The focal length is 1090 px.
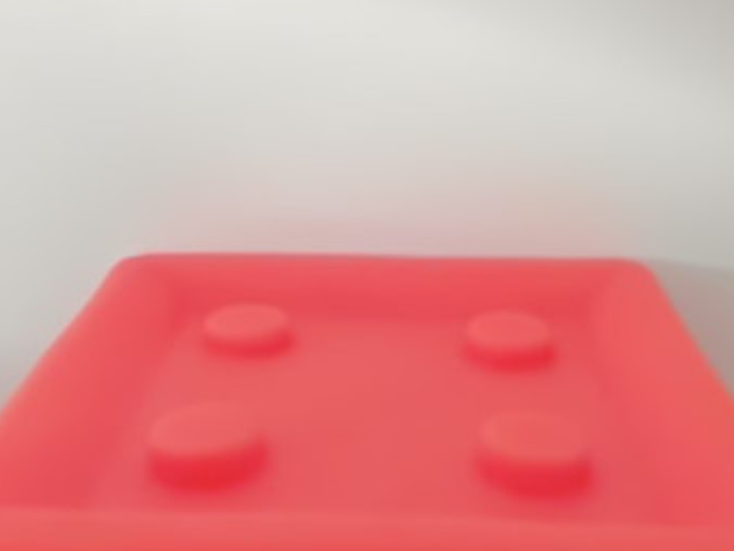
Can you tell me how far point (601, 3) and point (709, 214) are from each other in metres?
0.02

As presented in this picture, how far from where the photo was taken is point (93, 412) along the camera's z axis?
8.1 cm

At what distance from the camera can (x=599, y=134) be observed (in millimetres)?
106

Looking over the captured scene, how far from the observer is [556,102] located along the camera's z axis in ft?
0.35

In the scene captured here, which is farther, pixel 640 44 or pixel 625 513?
pixel 640 44

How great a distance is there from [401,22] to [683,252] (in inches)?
1.44

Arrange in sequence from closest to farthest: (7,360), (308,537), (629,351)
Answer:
(308,537), (629,351), (7,360)

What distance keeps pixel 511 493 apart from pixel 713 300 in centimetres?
4.7

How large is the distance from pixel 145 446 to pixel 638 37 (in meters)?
0.06

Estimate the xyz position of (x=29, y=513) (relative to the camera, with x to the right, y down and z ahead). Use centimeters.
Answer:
(-2.1, 1.5, 6.9)

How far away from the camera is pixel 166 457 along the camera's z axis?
0.242 feet

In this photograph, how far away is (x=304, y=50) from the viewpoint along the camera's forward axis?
105mm

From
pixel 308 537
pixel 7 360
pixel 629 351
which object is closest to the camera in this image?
pixel 308 537

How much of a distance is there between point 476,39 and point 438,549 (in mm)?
55

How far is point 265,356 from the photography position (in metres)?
0.09

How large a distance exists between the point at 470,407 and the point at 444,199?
0.101 feet

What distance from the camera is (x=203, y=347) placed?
93 millimetres

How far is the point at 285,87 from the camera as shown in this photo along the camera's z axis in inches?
4.17

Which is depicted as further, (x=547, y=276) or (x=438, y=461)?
(x=547, y=276)

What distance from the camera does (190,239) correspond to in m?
0.11

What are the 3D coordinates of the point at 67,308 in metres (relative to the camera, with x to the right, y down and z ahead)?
(-0.031, 0.003, 0.113)

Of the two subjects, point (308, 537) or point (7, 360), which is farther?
point (7, 360)

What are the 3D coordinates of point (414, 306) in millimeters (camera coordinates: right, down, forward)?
(4, 3, 101)
